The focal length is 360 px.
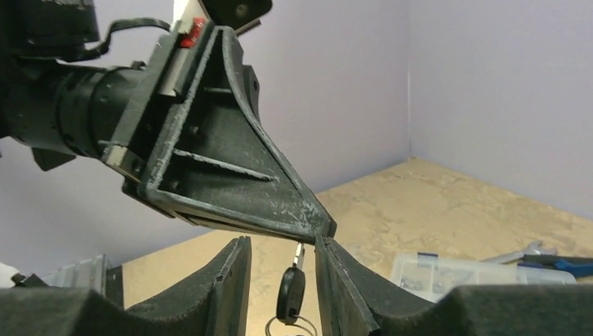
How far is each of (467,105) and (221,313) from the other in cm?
75.7

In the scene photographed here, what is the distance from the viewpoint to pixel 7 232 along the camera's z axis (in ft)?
1.882

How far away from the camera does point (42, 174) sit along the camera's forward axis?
0.569 meters

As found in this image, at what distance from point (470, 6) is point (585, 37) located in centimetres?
20.5

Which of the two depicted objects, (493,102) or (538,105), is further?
(493,102)

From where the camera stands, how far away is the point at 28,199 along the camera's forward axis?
0.571 m

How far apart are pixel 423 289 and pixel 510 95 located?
416mm

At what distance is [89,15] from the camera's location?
198 mm

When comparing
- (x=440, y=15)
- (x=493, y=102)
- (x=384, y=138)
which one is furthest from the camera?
(x=384, y=138)

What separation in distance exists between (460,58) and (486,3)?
0.354 feet

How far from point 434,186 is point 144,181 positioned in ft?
2.235

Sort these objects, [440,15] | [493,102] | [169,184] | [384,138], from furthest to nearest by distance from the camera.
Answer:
[384,138]
[440,15]
[493,102]
[169,184]

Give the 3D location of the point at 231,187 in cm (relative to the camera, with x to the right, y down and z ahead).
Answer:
(-3.1, 0.9, 16.9)

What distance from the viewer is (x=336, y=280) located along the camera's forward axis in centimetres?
9.3

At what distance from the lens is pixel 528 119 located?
62.2 centimetres

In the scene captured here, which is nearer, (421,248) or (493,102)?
(421,248)

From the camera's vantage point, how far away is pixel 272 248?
619mm

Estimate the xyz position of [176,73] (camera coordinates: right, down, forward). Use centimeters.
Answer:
(-6.0, -4.7, 17.7)

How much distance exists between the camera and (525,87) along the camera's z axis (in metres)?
0.610

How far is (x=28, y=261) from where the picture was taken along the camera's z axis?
603 millimetres

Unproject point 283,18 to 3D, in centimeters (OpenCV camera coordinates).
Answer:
(-2.6, -28.1, 66.9)

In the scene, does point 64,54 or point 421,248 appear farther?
point 421,248

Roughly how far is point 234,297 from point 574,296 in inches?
3.20
